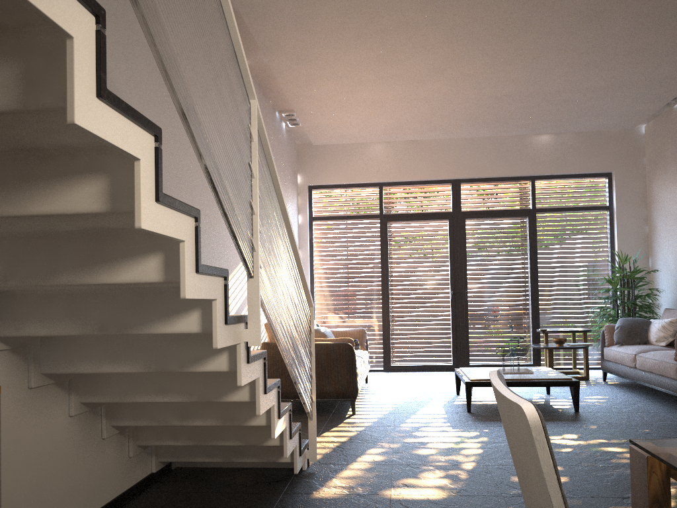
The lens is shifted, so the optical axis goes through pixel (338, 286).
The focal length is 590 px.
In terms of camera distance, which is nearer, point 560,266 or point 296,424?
point 296,424

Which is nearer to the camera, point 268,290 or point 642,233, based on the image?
point 268,290

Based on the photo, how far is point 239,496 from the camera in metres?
3.25

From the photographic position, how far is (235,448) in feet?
11.6

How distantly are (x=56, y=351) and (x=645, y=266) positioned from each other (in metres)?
8.29

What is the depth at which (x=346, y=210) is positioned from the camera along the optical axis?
30.0 feet

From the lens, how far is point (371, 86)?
21.0 ft

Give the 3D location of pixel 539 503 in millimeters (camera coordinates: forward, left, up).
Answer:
(821, -281, -304)

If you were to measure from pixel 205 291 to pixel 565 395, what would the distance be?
17.9 feet

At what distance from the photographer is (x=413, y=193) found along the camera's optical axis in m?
9.05

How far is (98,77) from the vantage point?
1.23 metres

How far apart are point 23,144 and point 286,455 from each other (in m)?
2.18

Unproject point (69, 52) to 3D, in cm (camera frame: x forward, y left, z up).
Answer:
(115, 53, 46)

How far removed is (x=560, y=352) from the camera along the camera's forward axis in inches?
345

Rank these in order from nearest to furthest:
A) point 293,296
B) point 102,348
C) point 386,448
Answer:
point 102,348, point 293,296, point 386,448

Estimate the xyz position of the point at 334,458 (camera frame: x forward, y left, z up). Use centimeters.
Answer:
(401, 3, -118)

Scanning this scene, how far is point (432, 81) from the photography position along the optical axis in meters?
6.30

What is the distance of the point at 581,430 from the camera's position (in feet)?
15.3

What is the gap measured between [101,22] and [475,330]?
8.17m

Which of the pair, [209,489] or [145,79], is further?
[145,79]

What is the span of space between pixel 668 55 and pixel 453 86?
6.85ft

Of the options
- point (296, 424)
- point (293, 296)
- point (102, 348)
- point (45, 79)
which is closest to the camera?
point (45, 79)

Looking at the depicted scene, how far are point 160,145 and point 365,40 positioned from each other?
4233 millimetres
